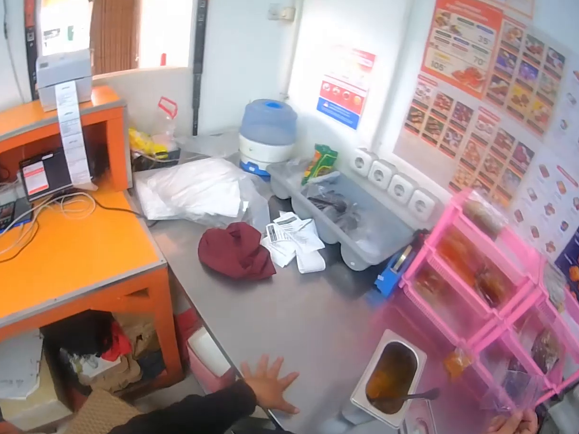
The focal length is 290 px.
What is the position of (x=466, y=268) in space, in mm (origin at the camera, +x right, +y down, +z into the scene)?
(540, 136, 754)

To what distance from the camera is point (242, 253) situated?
737mm

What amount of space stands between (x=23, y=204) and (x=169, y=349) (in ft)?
2.589

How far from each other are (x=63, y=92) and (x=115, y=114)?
18.6 centimetres

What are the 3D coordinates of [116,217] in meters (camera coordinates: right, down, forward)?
(-0.544, -0.006, 0.811)

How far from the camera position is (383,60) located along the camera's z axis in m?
0.826

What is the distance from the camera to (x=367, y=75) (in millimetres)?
899

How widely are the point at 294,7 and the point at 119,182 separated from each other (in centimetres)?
98.3

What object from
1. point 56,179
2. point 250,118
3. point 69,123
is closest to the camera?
point 69,123

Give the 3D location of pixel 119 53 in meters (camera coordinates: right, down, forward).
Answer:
(-1.403, -1.497, 1.955)

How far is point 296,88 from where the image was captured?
1.180 metres

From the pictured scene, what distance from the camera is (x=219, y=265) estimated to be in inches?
27.76

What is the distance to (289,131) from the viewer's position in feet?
3.814

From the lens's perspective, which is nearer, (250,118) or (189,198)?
(189,198)

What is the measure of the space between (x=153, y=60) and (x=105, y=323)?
7.127ft

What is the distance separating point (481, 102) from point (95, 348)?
5.563 feet

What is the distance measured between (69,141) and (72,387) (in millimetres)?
1049

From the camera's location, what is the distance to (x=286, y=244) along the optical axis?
0.839 metres

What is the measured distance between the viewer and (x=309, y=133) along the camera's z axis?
1.205 metres

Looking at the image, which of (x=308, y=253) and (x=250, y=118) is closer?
(x=308, y=253)

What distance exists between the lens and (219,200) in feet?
2.925

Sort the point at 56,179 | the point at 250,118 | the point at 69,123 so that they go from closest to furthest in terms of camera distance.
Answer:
1. the point at 69,123
2. the point at 56,179
3. the point at 250,118
